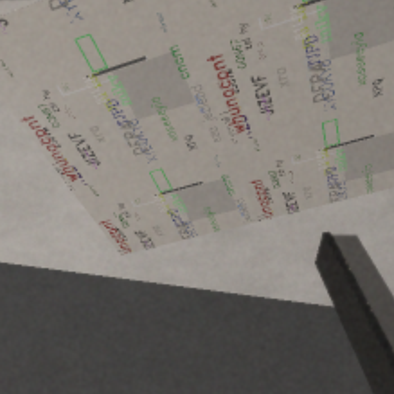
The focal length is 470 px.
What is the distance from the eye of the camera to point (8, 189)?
288 mm

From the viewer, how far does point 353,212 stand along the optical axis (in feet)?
1.17

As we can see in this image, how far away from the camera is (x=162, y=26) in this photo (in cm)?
21.0

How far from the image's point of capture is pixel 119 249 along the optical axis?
0.36 meters
